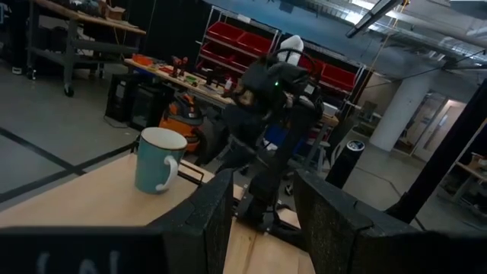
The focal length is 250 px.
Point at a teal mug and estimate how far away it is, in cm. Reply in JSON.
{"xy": [163, 144], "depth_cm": 48.6}
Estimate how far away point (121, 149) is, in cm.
246.4
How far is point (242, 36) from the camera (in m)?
4.126
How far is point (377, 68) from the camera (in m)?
4.826
